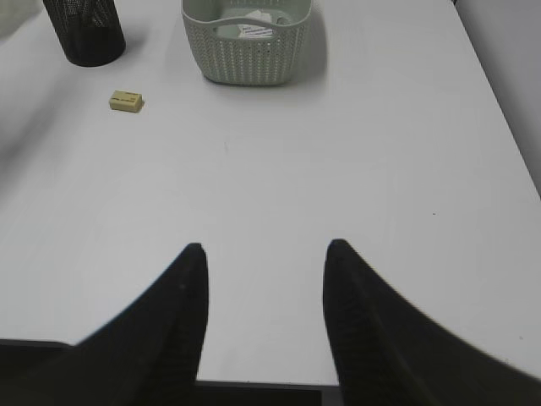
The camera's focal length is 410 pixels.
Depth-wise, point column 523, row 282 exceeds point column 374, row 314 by 11.5 in.
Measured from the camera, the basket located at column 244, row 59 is 19.0 in away.
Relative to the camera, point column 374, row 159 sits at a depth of 17.9 in.
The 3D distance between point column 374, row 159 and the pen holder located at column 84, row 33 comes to 14.9 in.
